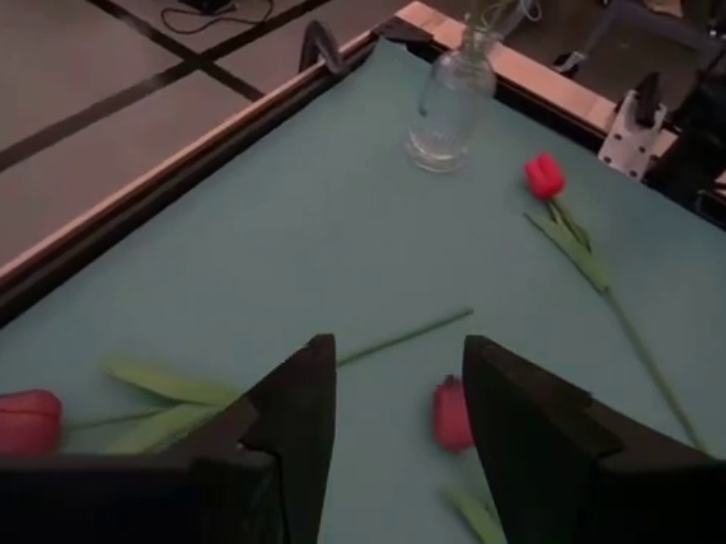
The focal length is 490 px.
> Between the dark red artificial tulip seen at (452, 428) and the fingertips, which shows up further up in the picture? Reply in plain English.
The fingertips are further up in the picture.
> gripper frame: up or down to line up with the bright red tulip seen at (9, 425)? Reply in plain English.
In gripper coordinates, pointing straight at the bright red tulip seen at (9, 425) requires the gripper to move down.
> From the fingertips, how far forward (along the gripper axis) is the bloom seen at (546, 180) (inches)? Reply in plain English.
Depth-wise, along the approach, the bloom seen at (546, 180) lies in front of the fingers by 15.3in.
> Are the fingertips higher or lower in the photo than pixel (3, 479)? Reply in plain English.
In the photo, the fingertips appear higher than pixel (3, 479).
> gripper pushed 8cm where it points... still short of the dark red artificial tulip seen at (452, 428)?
Yes.
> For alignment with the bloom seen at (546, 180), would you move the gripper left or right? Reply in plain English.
From the hand's current position, the bloom seen at (546, 180) is to the right.
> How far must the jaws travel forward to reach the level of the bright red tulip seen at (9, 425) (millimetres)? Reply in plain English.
The approach depth from the fingertips to the bright red tulip seen at (9, 425) is about 116mm.
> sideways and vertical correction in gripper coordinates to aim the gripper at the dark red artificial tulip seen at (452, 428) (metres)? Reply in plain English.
The sideways and vertical offset from the gripper's axis to the dark red artificial tulip seen at (452, 428) is 0.048m to the right and 0.142m down.
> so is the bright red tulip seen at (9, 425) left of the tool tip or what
Yes.
